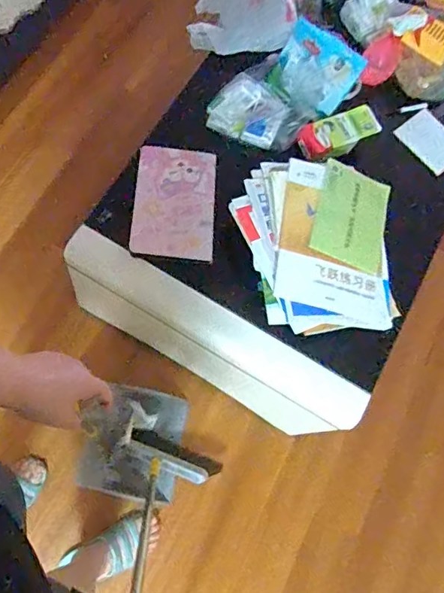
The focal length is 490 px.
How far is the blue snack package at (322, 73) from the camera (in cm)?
108.4
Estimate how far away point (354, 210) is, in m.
0.943
